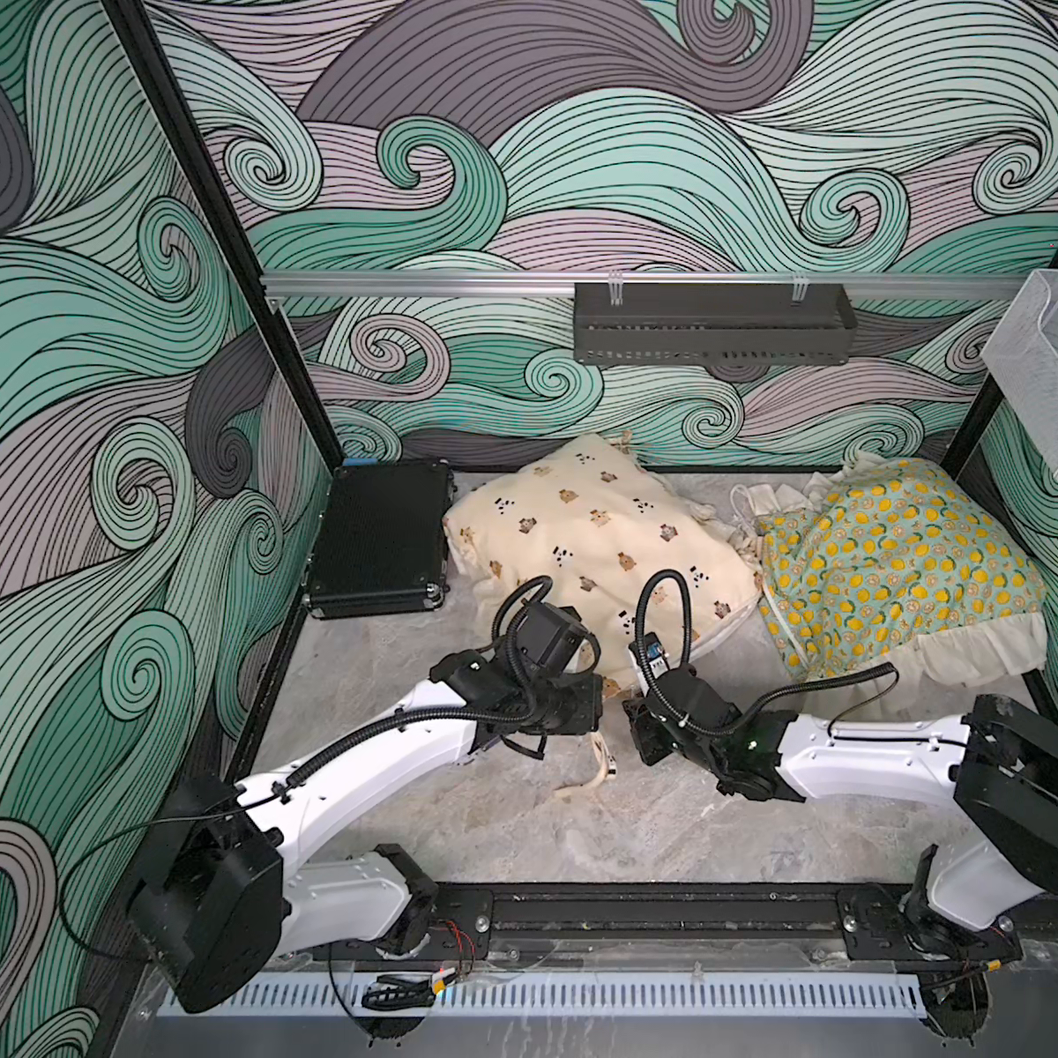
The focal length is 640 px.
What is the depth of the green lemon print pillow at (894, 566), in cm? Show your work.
Physical size ~ 41.9 cm
Endpoints: (759, 574), (1029, 559)
Size in the image = sqrt((1029 - 759)**2 + (574 - 559)**2) = 270 px
Depth = focal length * physical size / size in the image = 640 * 41.9 / 270 = 99.3 cm
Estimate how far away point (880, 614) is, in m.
0.954
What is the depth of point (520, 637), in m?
0.641
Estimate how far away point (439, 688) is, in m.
0.564
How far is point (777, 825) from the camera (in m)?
0.829
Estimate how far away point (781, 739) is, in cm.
61.6
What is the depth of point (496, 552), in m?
1.006
